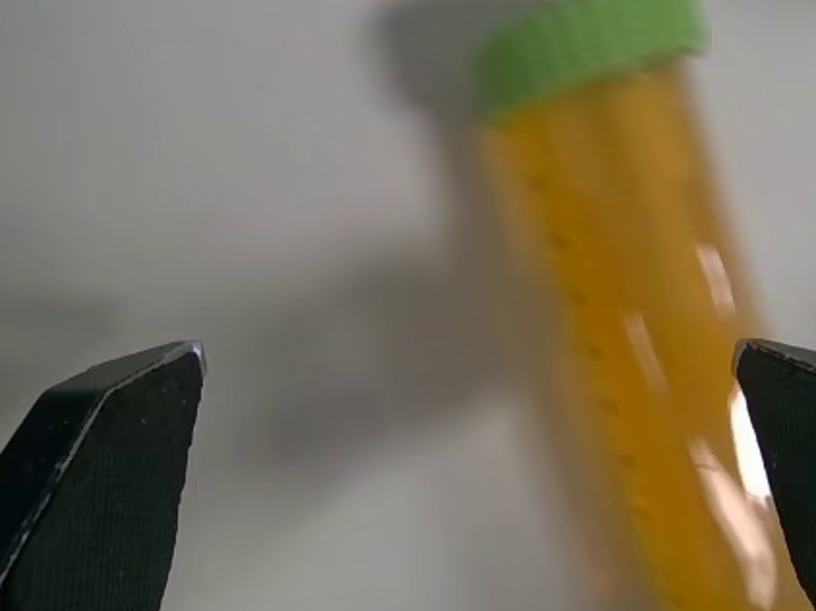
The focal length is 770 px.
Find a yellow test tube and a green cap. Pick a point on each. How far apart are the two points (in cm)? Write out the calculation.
Yellow test tube: pixel (602, 173), depth ≈ 11.9 cm
Green cap: pixel (627, 24), depth ≈ 11.5 cm
Offset in the image plane ≈ 2.2 cm
Depth offset = 11.9 - 11.5 = 0.4 cm
Total distance = √(offset in the image plane² + depth offset²) = √(2.2² + 0.4²) = 2.2 cm
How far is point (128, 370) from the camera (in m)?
0.083
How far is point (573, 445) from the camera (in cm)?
13.1
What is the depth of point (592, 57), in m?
0.116
